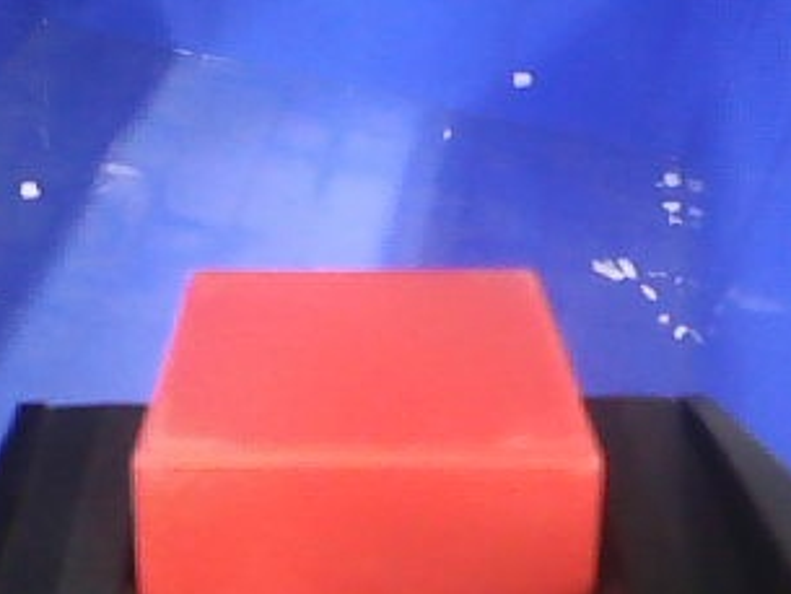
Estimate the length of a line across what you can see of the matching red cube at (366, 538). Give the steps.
Real size ≈ 3.3 cm
Opposite edges: (136, 538), (597, 538)
Size in pixels = 597 - 136 = 461 px
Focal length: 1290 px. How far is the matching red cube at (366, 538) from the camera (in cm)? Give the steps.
Distance = focal length * real size / size in pixels = 1290 * 3.3 / 461 = 9.2 cm
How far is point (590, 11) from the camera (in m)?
0.558
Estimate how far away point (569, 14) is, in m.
0.561
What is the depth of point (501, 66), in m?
0.580
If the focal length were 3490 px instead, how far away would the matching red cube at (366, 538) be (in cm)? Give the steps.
Distance = focal length * real size / size in pixels = 3490 * 3.3 / 461 = 25.0 cm
